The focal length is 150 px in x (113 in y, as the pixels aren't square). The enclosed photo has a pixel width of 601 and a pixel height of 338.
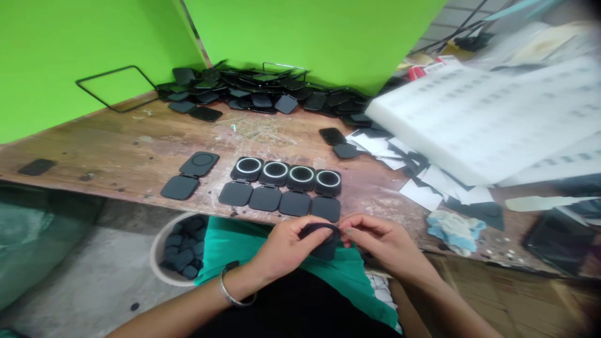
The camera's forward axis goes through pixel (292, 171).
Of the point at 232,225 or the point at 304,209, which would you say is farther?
the point at 232,225

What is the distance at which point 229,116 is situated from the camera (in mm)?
437

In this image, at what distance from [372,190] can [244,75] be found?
1.828 feet

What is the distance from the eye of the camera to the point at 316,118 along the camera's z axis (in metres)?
0.458

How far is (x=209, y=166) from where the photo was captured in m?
0.332

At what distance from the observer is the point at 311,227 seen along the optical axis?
0.753 feet

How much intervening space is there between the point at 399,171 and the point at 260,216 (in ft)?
1.165

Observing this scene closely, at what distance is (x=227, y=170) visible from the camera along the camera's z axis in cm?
33.7

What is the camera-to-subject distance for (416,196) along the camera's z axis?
33.5cm

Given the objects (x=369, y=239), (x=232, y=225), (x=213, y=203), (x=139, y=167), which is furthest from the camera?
(x=232, y=225)

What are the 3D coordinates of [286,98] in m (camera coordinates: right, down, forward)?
(-0.017, -0.289, 0.448)

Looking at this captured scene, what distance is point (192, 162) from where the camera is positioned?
335 millimetres

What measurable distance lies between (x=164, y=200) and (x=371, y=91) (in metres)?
0.703

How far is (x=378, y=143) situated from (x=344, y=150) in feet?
0.328

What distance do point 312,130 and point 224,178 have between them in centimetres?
29.0

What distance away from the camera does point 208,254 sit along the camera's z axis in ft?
1.193

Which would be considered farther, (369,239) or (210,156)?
(210,156)

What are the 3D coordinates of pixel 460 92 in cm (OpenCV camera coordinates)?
(40.1, -24.8, 35.2)

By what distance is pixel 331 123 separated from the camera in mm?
449

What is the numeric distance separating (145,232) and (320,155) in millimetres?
1193

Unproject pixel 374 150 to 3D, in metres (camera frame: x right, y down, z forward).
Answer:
(0.211, -0.069, 0.380)

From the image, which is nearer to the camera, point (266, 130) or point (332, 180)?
point (332, 180)

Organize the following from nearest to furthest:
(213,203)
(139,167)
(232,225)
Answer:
(213,203) → (139,167) → (232,225)
